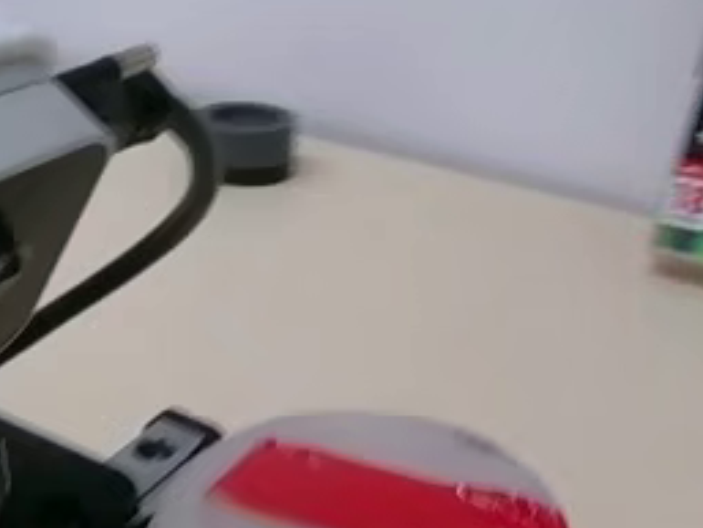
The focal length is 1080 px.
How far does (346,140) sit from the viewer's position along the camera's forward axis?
0.75 meters

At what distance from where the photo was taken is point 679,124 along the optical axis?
0.65 meters

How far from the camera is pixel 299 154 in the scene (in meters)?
0.72

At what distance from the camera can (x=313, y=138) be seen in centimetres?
74.9
